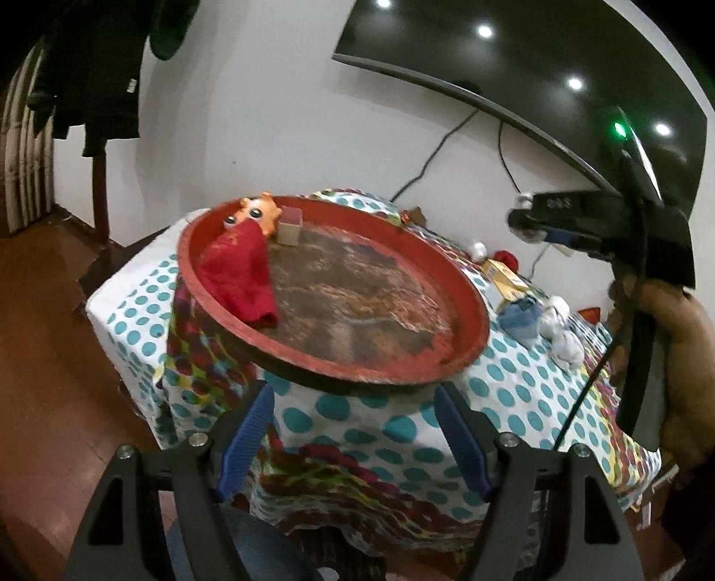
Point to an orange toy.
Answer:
(257, 214)

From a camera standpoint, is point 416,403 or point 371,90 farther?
point 371,90

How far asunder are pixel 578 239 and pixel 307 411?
0.895ft

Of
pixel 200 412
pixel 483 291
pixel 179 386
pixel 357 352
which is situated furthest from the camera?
pixel 483 291

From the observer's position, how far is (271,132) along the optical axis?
576 mm

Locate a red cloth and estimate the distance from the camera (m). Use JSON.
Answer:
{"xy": [238, 272], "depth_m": 0.198}

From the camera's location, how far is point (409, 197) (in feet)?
1.917

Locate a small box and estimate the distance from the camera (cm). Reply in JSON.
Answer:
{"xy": [291, 228], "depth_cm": 31.2}

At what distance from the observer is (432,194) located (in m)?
0.566

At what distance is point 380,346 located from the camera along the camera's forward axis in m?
0.235

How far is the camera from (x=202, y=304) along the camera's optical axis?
0.153 meters

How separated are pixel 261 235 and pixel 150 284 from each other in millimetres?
329

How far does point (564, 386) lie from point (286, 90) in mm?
818

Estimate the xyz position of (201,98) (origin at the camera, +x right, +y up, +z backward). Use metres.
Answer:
(-0.453, 0.627, -0.545)

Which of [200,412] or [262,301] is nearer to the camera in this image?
[262,301]

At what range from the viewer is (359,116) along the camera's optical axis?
0.511m

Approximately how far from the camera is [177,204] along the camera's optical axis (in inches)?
29.91

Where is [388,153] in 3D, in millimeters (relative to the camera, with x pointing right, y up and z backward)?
(80, 347, -543)

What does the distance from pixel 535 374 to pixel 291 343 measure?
0.948 ft

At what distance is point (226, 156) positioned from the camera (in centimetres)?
63.5

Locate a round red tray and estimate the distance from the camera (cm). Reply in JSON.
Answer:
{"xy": [469, 308], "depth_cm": 29.4}
